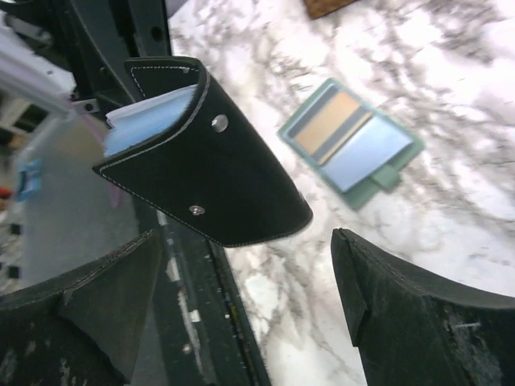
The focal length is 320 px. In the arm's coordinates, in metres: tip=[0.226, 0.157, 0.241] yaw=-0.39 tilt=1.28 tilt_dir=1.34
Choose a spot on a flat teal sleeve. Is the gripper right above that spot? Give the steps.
Flat teal sleeve: pixel (351, 140)
Where the gripper would land: (361, 279)
Gap right in the picture ≈ 0.013 m, after correcting for the viewing angle (in raw pixels, the point is left of the landing spot)
Gap up in the picture ≈ 0.159 m
Picture right, in the arm's axes = (cos(yaw), sin(yaw)) = (cos(-0.39), sin(-0.39)) = (0.925, -0.380)
Picture up, in the arm's axes = (-sin(yaw), cos(yaw)) = (0.380, 0.925)
Move = gap right × picture right + gap up × picture up = 0.013 × (0.925, -0.380) + 0.159 × (0.380, 0.925) = (0.072, 0.142) m
Goal = tip + move = (0.226, 0.157) + (0.072, 0.142) = (0.298, 0.299) m
Length of the move = √(0.072² + 0.142²) = 0.159 m
Lined up (within 0.02 m)? 0.159 ≥ 0.02, so no
